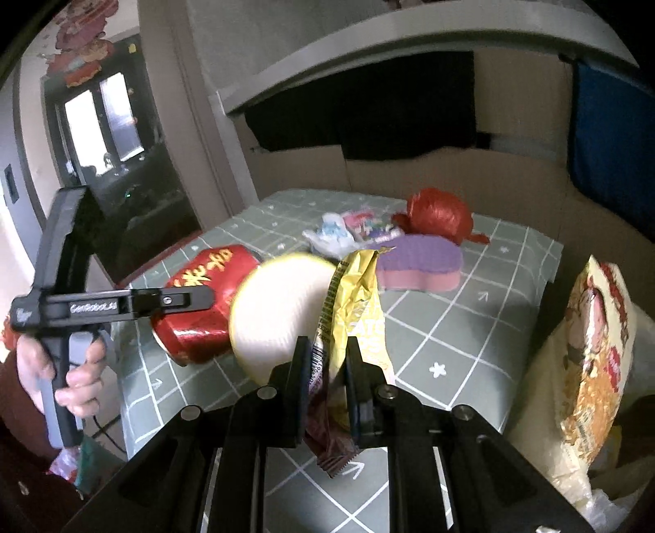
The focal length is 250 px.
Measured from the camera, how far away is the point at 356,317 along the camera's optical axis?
0.12 meters

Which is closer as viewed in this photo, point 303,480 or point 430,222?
point 303,480

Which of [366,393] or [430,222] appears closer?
[366,393]

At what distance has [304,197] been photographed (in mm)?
558

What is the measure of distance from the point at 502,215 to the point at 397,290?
0.24 m

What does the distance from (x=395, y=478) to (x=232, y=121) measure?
986 millimetres

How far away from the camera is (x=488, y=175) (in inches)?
11.92

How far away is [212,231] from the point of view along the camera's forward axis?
0.52 metres

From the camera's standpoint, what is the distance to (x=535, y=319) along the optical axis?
0.602ft

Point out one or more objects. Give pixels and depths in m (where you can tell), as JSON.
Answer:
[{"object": "white-blue wrapper", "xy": [332, 236], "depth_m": 0.286}, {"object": "dark window", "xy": [102, 123]}, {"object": "red bag", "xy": [442, 215], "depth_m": 0.254}, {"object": "large noodle packet", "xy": [590, 349]}, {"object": "round yellow-rimmed white lid", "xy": [278, 312]}, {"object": "blue panel", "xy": [610, 144]}]

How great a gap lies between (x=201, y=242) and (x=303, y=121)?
359mm

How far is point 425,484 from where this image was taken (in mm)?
39

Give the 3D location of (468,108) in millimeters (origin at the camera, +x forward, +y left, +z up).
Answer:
(247, -196, 234)

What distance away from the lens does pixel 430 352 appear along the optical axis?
0.19m

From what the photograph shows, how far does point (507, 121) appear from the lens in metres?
0.23

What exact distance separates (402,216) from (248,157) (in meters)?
0.71

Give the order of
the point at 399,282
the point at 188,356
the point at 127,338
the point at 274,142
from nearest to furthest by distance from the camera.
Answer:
1. the point at 188,356
2. the point at 399,282
3. the point at 127,338
4. the point at 274,142

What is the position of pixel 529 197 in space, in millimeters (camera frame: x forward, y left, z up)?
(266, -297, 118)
